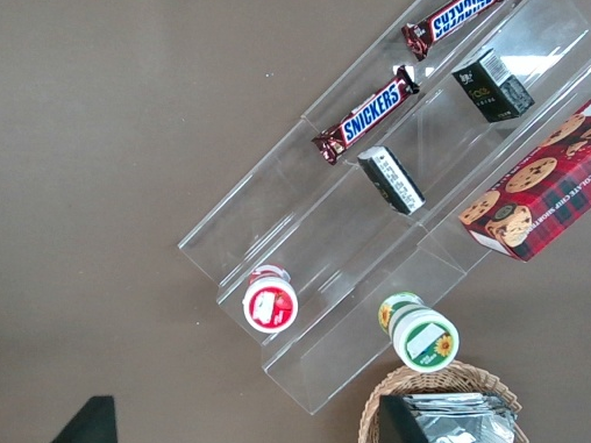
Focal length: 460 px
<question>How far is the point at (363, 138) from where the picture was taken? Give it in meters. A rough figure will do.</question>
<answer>0.58 m</answer>
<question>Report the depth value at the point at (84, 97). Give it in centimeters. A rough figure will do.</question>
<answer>57 cm</answer>
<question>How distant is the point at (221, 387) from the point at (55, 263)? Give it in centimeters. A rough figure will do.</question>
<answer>28 cm</answer>
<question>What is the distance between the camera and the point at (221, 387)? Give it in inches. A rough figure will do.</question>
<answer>25 in</answer>
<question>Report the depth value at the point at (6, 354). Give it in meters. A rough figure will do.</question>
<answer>0.60 m</answer>
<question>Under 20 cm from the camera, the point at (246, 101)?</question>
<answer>no</answer>
